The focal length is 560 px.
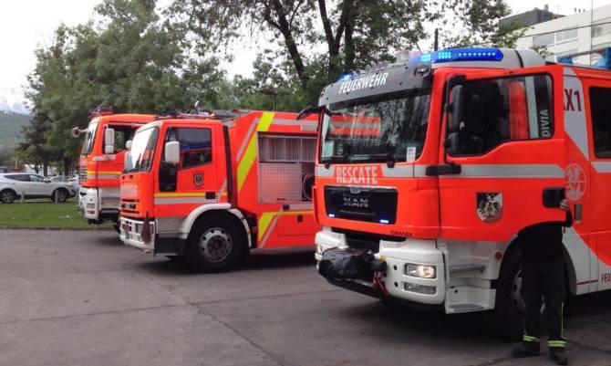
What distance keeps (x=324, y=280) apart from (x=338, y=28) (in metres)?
9.17

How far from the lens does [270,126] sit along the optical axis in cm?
1006

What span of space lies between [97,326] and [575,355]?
513 centimetres

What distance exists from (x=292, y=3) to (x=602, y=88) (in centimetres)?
1198

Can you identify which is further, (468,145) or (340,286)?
(340,286)

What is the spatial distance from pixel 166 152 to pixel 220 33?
359 inches

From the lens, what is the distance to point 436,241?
5.38 meters

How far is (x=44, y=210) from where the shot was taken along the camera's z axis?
23.2 metres

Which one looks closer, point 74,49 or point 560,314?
point 560,314

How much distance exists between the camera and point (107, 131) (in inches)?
488

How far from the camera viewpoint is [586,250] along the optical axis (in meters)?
5.91

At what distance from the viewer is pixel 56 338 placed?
5.96 meters

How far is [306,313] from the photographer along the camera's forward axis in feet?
22.9

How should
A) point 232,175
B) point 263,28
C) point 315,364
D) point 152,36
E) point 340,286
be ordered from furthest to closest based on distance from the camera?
point 152,36 > point 263,28 > point 232,175 > point 340,286 > point 315,364

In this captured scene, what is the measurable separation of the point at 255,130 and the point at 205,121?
0.90m

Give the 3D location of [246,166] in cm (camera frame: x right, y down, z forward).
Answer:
(-105, -29, 990)

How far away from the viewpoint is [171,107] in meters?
22.4

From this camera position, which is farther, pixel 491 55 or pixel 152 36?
pixel 152 36

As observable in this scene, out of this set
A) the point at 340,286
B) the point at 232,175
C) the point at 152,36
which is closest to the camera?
the point at 340,286

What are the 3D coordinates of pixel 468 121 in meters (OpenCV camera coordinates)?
(1.55, -0.58, 5.28)

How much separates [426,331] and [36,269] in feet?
24.3

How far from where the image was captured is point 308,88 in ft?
49.6

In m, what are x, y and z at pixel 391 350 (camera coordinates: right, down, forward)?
(0.86, 1.67, 5.52)
